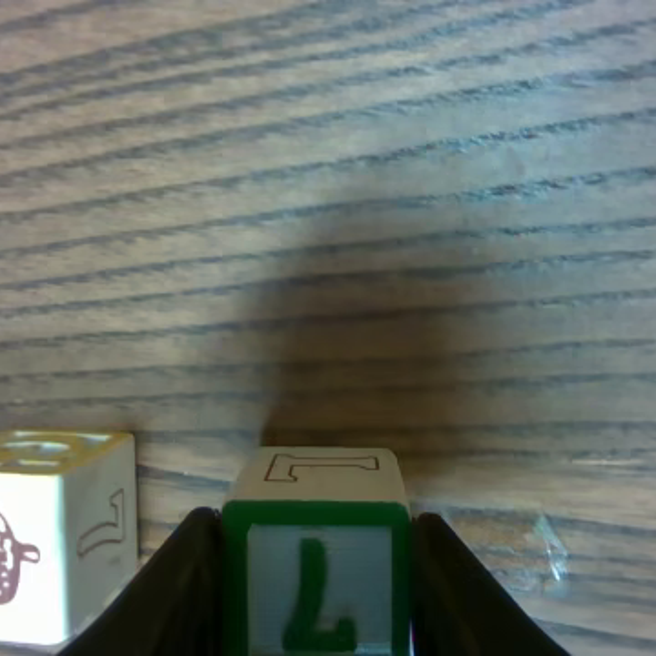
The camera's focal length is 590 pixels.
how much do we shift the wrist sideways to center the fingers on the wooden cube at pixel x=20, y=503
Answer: left by 0.053 meters
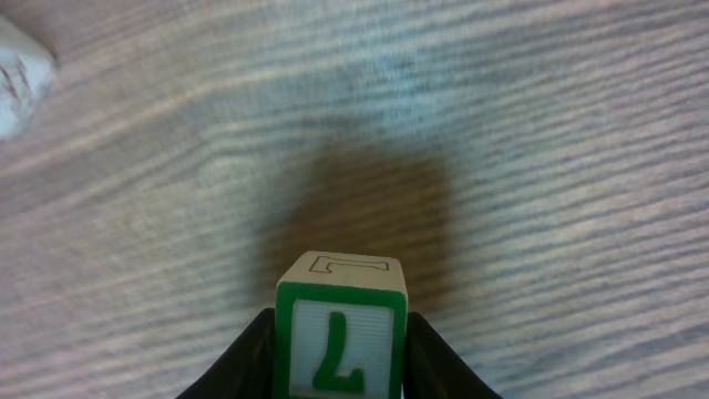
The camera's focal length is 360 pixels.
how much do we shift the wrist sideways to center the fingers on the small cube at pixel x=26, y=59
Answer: left by 0.096 meters
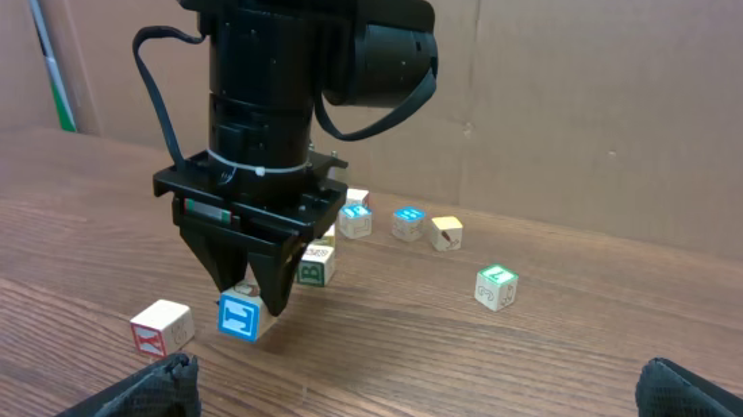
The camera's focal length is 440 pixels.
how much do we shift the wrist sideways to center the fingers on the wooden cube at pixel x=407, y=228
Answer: left by 0.029 meters
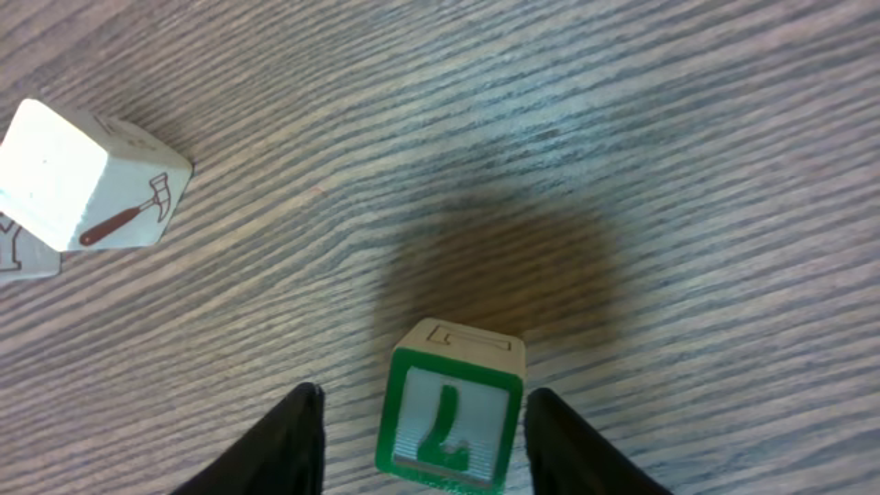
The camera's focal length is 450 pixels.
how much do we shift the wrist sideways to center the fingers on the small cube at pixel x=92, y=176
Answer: left by 0.084 meters
